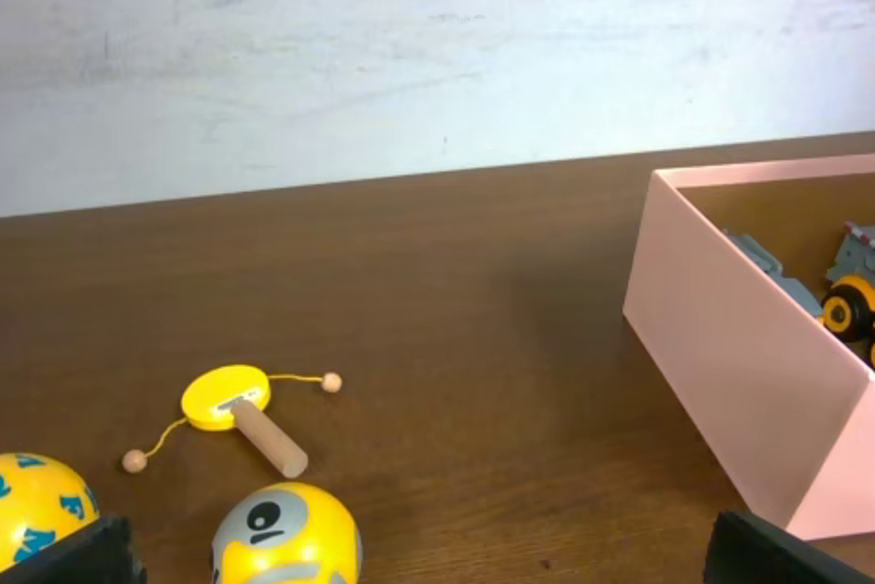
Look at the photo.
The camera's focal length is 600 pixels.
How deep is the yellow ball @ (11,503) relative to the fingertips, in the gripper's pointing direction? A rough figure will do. 0.10 meters
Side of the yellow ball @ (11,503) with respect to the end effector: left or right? Left
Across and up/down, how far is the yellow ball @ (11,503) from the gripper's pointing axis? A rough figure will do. 0.16 meters to the left, then 0.08 meters down
